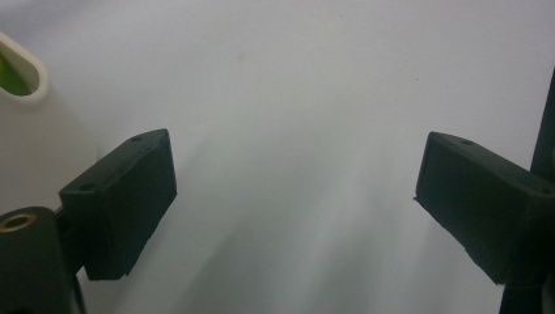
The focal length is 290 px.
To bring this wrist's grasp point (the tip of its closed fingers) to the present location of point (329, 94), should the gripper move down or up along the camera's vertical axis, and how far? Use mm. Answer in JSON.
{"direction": "up", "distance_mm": 31}

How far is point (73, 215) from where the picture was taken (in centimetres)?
6.3

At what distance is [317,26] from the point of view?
197mm

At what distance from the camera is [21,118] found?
9.2 cm

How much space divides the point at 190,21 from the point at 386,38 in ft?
0.45

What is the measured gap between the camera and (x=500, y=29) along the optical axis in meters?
0.20

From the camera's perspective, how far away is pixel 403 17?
0.20 metres

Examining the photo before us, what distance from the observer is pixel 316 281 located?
0.362ft

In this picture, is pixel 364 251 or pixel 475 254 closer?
pixel 475 254

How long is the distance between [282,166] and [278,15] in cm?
12.7

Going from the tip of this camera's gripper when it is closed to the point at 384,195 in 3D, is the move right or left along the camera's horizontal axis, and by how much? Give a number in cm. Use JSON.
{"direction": "right", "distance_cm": 4.4}

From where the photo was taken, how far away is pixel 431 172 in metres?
0.09

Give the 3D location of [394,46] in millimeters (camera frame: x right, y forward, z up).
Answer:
(77, 186, 73)

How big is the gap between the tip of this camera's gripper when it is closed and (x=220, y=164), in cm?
4.6

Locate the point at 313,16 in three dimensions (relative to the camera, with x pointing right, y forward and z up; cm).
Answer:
(2.6, 20.4, 10.2)

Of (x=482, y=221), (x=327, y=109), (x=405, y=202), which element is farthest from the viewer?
(x=327, y=109)

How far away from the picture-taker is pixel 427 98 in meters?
0.16

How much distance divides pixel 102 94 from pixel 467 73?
0.718 ft

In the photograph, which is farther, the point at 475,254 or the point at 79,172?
the point at 79,172

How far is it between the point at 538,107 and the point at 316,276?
159mm

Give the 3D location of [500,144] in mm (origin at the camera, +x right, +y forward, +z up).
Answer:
(115, 146, 7)

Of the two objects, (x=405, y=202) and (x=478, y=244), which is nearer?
(x=478, y=244)

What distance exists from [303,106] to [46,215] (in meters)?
0.12

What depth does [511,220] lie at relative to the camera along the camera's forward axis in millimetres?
64

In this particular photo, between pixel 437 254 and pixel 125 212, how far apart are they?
11.7 cm

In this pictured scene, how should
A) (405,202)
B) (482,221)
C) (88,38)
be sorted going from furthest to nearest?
(88,38) > (405,202) > (482,221)

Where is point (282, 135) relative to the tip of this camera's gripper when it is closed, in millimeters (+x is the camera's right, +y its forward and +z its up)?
(-2, 40, 7)
